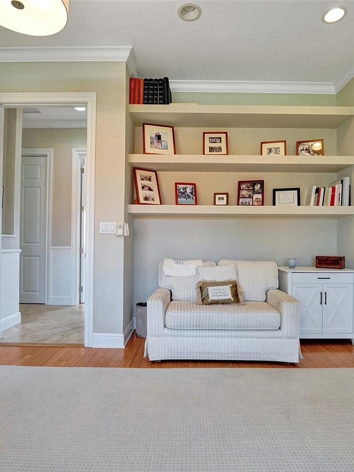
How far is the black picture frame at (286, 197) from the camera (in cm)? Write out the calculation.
Endpoints: (272, 196), (300, 196)
Actual size: about 31.4 cm
Size in pixels = 300 - 272 = 28 px
Focal length: about 290 px
Distance = focal length * actual size / size in pixels = 290 * 31.4 / 28 = 325.2 cm
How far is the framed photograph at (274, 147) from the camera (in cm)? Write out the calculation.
Endpoints: (260, 148), (286, 148)
Actual size: about 29.2 cm
Size in pixels = 286 - 260 = 26 px
Distance = focal length * actual size / size in pixels = 290 * 29.2 / 26 = 325.7 cm
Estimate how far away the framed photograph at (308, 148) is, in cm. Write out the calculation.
Endpoints: (296, 148), (324, 147)
Actual size: about 31.3 cm
Size in pixels = sqrt((324 - 296)^2 + (148 - 147)^2) = 28 px
Distance = focal length * actual size / size in pixels = 290 * 31.3 / 28 = 324.2 cm
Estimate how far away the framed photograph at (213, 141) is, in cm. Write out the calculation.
Endpoints: (202, 143), (228, 143)
Actual size: about 28.7 cm
Size in pixels = 228 - 202 = 26 px
Distance = focal length * actual size / size in pixels = 290 * 28.7 / 26 = 320.1 cm
